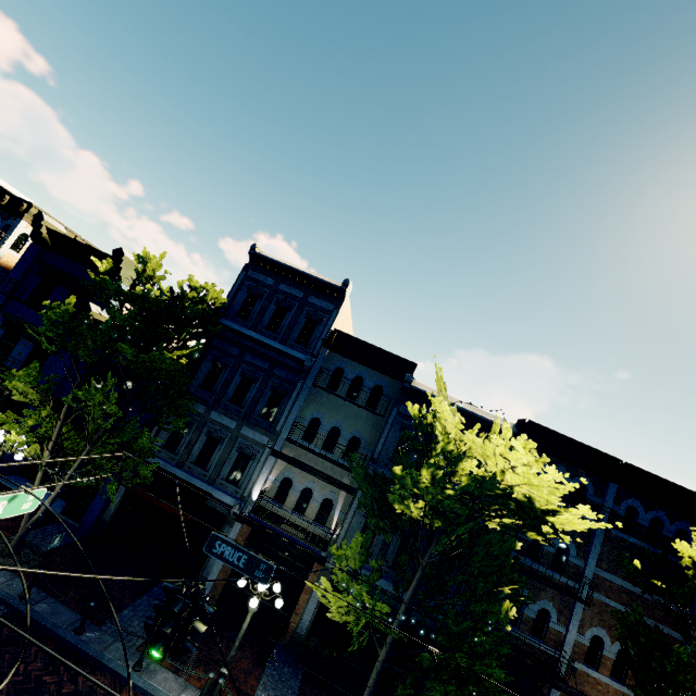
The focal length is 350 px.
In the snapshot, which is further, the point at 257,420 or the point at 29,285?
the point at 29,285

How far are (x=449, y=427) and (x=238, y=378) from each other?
35.5 ft

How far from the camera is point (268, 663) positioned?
12.0m

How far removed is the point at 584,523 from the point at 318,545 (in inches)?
362

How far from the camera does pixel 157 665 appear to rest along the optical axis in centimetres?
1011

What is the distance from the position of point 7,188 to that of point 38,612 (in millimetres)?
29313

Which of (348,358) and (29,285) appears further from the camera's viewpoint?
(29,285)

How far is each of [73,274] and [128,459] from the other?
10619mm

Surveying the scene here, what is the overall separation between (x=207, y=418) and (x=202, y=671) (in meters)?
8.56

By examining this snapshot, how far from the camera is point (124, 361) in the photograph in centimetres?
1209

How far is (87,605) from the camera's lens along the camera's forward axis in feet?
33.2

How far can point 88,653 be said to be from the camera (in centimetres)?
952

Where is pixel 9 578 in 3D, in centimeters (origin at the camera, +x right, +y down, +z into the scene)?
(-1038, 705, 1066)

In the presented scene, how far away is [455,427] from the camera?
861 cm

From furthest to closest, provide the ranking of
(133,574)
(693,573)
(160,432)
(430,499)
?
(160,432), (133,574), (693,573), (430,499)

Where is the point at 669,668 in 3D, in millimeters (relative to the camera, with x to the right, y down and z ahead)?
(8318, 8290, 9008)

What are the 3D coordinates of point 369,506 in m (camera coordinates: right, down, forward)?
(0.65, 4.83, 10.62)

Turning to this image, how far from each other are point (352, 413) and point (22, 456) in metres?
11.8

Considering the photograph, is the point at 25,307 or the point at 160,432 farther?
the point at 25,307

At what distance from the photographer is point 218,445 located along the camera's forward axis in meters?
15.4

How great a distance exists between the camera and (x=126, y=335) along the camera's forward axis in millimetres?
11680

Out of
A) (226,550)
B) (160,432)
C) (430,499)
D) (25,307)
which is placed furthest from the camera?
(25,307)

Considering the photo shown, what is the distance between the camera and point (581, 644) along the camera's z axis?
1312cm
